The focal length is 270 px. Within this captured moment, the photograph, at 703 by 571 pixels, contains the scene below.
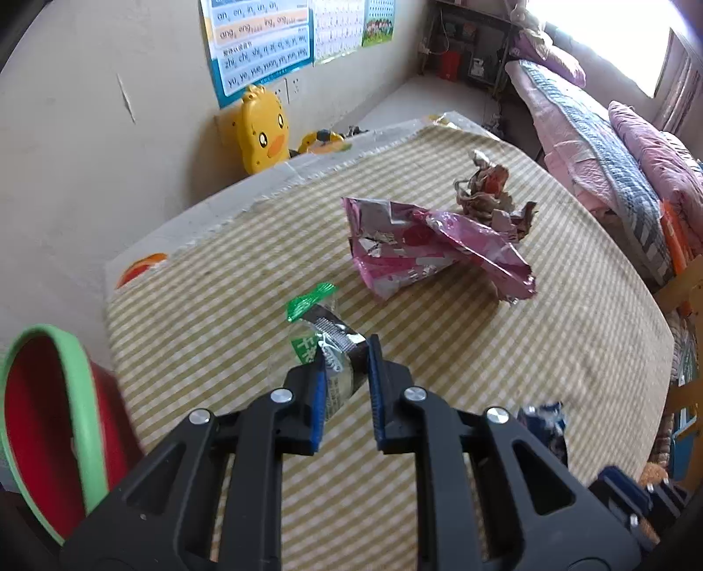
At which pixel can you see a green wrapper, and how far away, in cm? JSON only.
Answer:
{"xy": [321, 336], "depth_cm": 10.7}

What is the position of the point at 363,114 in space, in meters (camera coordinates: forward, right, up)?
(1.166, 0.066, 0.796)

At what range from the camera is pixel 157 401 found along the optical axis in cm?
13.8

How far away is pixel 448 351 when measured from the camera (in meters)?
0.17

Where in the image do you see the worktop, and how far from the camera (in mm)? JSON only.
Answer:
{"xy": [527, 351], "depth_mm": 169}

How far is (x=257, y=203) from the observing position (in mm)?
231

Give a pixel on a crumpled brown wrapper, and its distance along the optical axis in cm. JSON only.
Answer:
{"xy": [488, 188], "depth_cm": 19.2}

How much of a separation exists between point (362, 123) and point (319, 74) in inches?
18.69

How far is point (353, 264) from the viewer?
20.2 cm

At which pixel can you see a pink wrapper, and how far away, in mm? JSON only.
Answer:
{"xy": [421, 245], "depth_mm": 189}

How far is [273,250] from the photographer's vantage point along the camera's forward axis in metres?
0.21

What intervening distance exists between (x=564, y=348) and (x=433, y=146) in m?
0.26

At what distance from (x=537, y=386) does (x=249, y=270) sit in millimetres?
237

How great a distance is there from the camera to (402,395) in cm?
7.8

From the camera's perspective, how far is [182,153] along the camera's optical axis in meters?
0.43

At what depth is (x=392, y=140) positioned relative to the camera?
29.1cm

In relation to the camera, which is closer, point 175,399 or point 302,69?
point 175,399

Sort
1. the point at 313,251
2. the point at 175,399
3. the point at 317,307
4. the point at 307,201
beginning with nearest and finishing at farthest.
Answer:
the point at 317,307, the point at 175,399, the point at 313,251, the point at 307,201

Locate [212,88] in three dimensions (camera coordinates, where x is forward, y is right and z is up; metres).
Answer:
(0.406, -0.284, 0.388)

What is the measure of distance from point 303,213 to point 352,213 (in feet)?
0.20

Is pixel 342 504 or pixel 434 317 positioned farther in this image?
pixel 434 317
